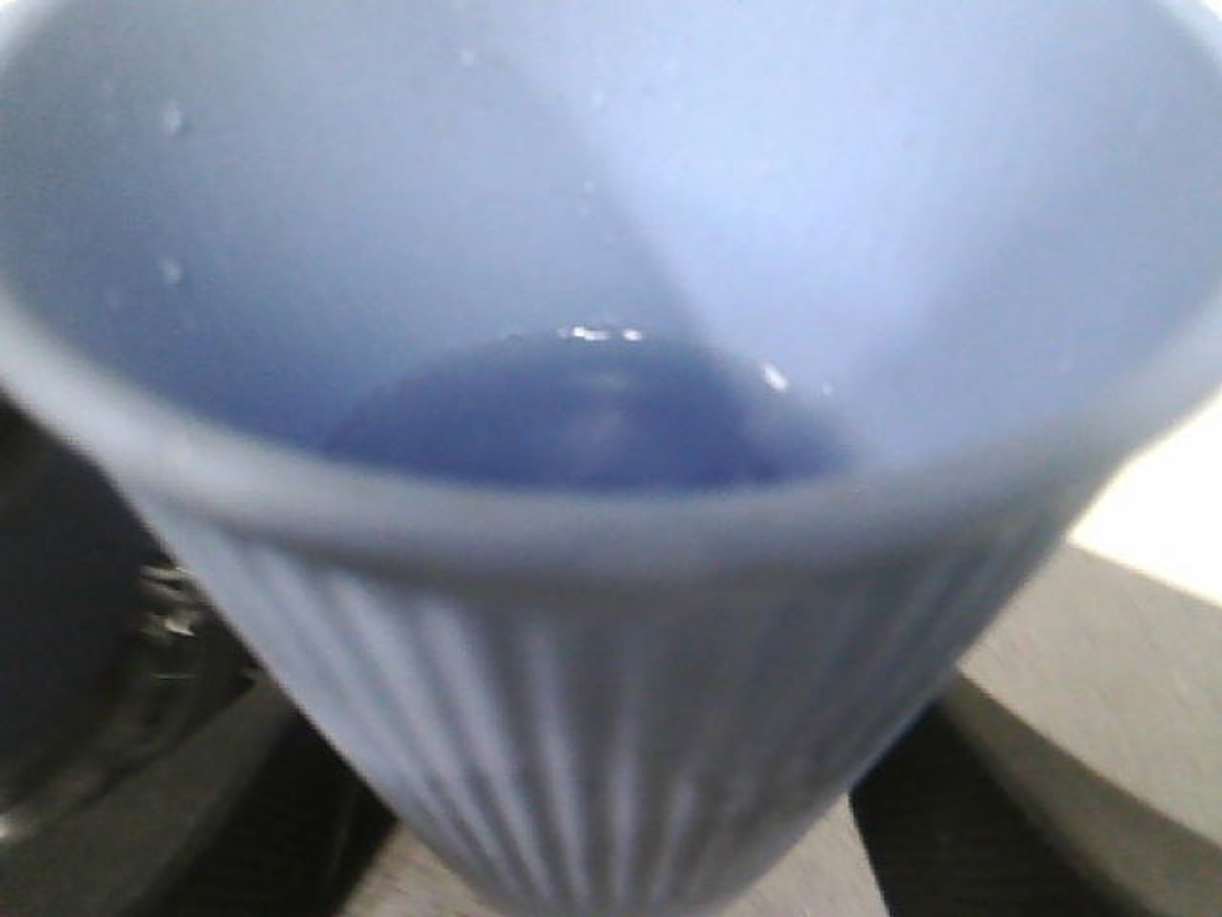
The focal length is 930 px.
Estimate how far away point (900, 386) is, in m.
0.106
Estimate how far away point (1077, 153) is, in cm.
8.1
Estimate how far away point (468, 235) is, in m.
0.114
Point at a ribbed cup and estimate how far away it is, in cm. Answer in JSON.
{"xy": [594, 575], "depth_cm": 5.0}
